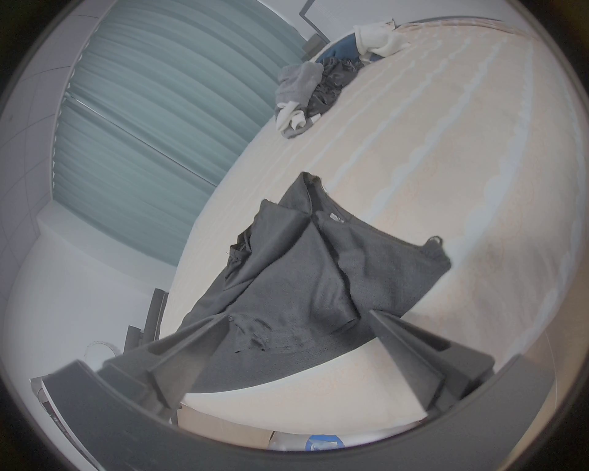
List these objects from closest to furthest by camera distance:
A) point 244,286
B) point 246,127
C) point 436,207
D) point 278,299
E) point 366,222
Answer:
point 436,207 → point 366,222 → point 278,299 → point 244,286 → point 246,127

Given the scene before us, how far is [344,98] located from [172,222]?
7.387 feet

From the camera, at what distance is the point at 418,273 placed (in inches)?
3.29

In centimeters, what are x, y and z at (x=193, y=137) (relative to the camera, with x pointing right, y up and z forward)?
(-98.4, 96.1, 124.2)

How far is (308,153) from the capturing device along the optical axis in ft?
0.894

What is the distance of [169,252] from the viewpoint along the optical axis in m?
2.048

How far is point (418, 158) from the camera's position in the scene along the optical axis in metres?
0.113

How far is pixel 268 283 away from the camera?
0.183 meters

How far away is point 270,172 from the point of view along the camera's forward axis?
0.373 meters

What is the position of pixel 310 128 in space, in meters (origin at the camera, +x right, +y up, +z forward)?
(0.038, 0.249, 0.328)

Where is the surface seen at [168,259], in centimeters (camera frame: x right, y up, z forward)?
(-200.1, -37.5, 212.1)

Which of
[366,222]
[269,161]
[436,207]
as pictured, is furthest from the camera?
[269,161]

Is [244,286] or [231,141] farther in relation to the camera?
[231,141]

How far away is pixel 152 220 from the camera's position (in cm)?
165.0

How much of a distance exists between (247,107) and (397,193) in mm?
1667

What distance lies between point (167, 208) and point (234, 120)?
130.1 cm

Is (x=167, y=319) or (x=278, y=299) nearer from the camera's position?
(x=278, y=299)

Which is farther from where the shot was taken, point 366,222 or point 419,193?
point 366,222

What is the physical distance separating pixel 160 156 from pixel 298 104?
1.778 meters

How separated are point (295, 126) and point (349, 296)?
384 mm

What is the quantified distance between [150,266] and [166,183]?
1.312m

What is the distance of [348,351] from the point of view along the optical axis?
0.305 feet

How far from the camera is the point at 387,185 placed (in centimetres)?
13.0
